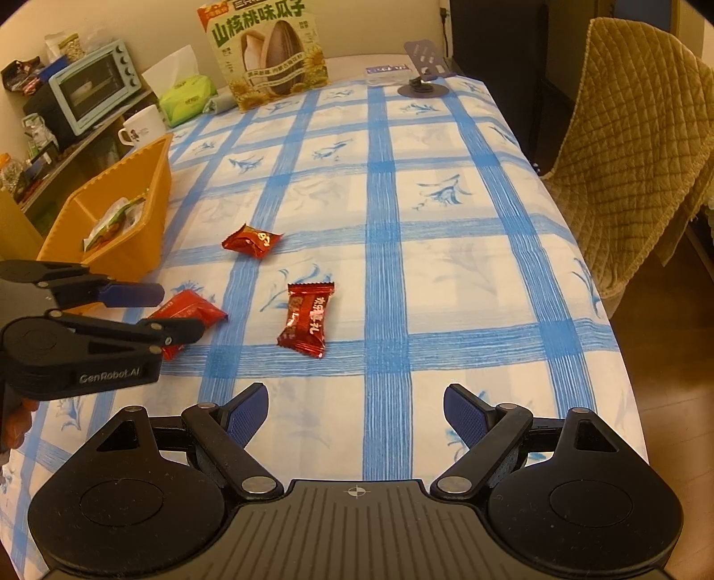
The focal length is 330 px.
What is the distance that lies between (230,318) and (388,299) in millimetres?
122

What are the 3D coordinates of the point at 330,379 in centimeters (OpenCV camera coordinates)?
(-1.6, 4.4, 20.6)

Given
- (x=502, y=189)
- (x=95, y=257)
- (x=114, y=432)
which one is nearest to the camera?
(x=114, y=432)

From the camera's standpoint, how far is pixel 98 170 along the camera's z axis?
1.026 m

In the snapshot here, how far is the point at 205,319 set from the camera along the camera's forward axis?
0.770ft

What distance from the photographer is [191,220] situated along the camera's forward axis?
339mm

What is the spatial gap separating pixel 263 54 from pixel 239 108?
0.123 meters

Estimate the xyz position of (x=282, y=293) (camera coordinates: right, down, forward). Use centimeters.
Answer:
(-5.6, -1.1, 25.2)

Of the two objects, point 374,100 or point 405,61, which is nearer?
point 374,100

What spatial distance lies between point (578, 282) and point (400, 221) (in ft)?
0.510

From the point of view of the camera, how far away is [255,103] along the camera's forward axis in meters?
0.536

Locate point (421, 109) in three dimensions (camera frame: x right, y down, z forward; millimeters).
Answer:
(95, -292, 420)

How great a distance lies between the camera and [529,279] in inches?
8.81

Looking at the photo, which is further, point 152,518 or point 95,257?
point 95,257

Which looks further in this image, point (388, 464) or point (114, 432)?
point (388, 464)

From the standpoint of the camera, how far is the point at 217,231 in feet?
1.037

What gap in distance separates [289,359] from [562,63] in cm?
307.8

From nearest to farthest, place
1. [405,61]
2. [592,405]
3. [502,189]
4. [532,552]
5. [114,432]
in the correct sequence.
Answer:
[532,552]
[114,432]
[592,405]
[502,189]
[405,61]

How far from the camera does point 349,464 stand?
6.82 inches

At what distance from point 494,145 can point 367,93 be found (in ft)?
0.911

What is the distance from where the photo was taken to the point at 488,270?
0.235 metres

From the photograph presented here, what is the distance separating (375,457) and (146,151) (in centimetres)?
50.0

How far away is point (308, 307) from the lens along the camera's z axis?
224 mm
